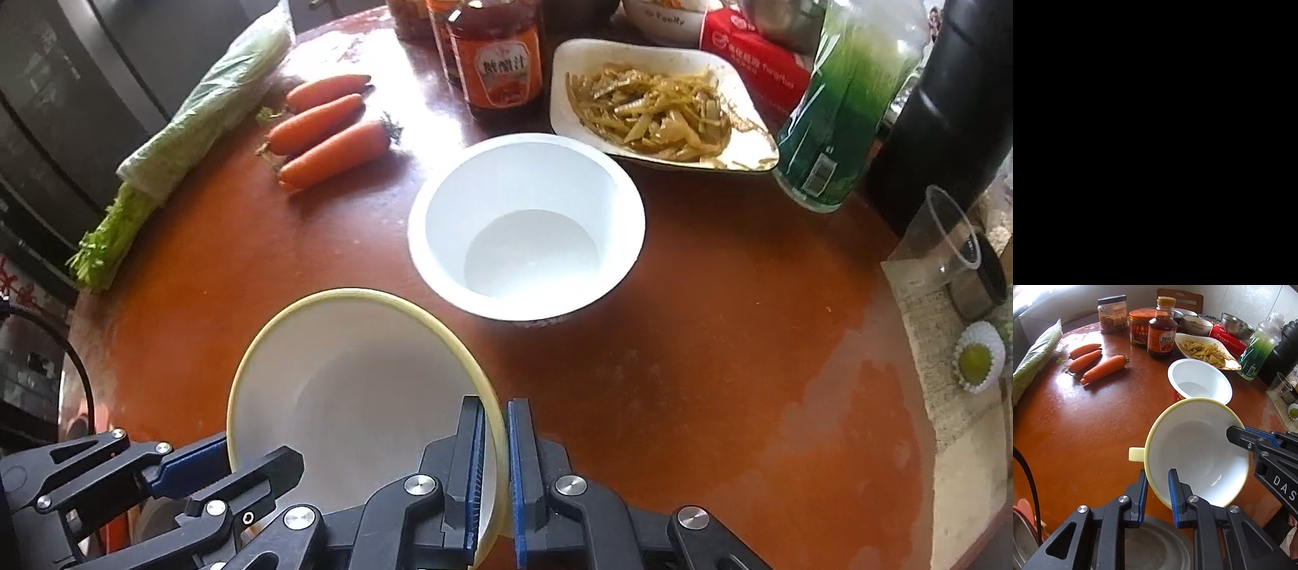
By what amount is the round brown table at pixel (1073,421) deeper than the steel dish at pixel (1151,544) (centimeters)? ~7.4 centimetres.
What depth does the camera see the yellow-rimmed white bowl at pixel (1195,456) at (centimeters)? ~14.8 centimetres.
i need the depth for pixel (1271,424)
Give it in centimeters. ~24.1 centimetres.
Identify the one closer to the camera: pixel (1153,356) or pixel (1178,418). Pixel (1178,418).
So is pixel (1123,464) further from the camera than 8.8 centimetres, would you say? Yes.
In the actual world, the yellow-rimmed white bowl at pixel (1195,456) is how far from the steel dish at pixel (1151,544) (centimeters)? ~13.4 centimetres.
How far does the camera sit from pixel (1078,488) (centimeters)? ~15.7 centimetres.
